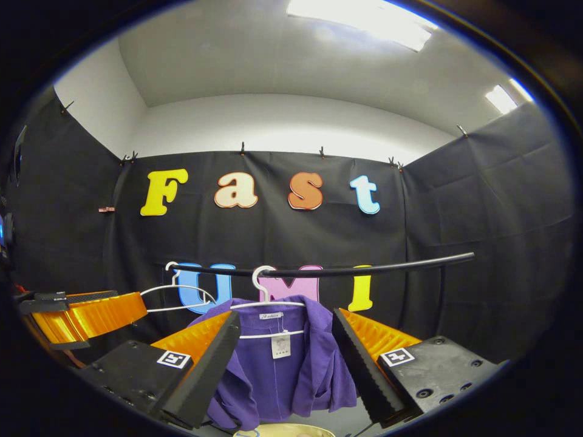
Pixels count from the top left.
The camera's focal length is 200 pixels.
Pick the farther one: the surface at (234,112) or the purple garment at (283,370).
the surface at (234,112)
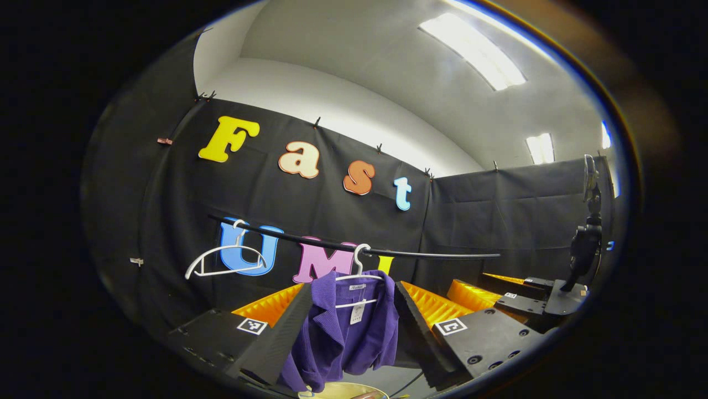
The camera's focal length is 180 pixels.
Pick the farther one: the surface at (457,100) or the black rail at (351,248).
the surface at (457,100)
